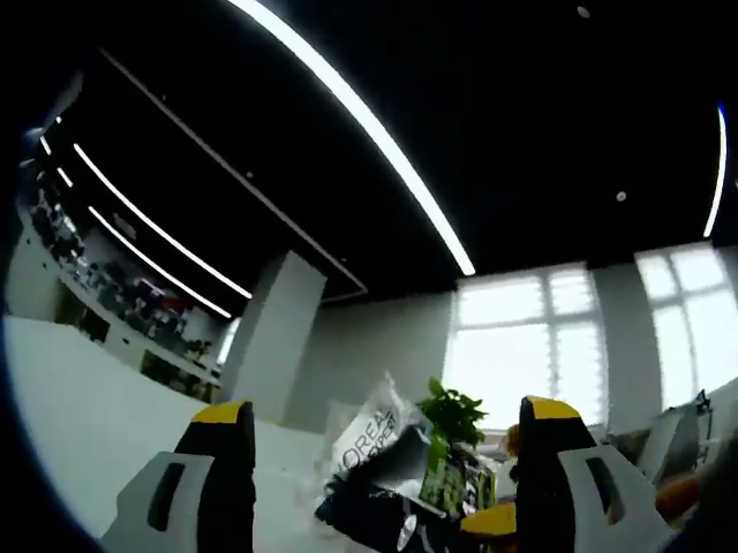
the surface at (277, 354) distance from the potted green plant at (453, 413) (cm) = 234
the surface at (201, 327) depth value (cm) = 389
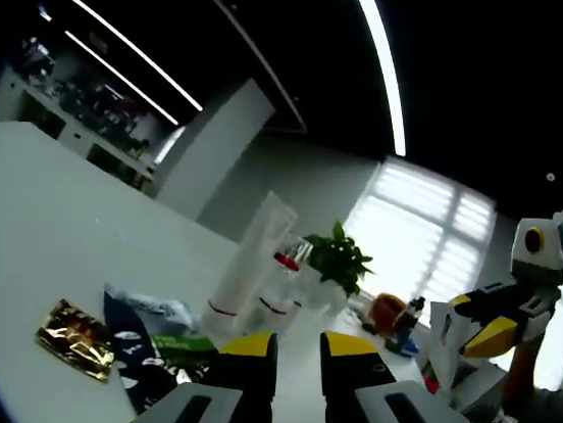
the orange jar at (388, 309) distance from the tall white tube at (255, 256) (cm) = 98
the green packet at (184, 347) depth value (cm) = 16
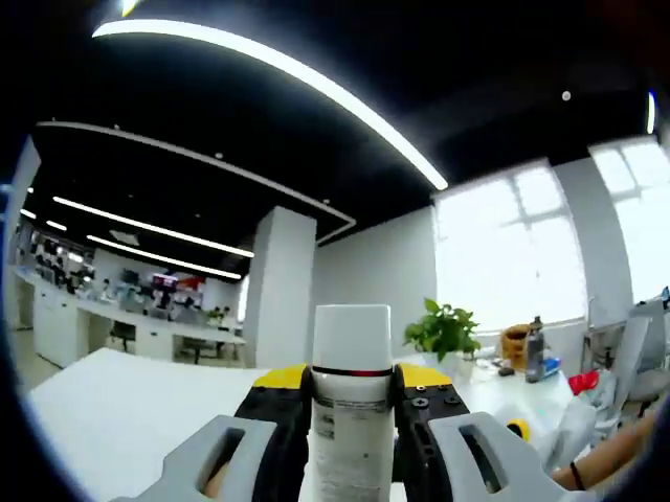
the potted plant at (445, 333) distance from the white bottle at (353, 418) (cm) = 89
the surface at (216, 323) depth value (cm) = 410
